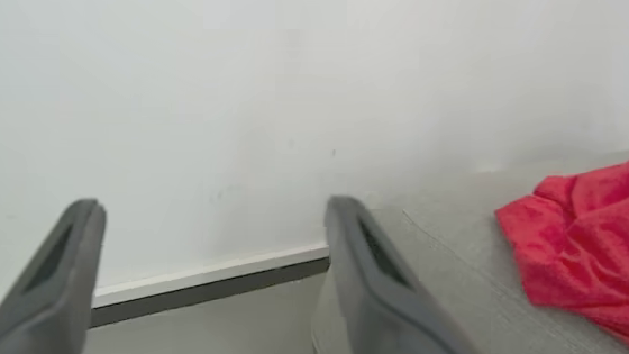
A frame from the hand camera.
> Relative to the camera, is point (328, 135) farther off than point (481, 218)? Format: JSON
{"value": true}
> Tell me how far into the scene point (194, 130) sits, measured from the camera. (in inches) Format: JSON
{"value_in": 27.6}
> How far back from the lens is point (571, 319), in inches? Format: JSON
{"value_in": 20.1}
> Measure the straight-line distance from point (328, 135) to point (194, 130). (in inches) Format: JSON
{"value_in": 9.3}
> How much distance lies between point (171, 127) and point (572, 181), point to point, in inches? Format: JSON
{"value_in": 17.4}
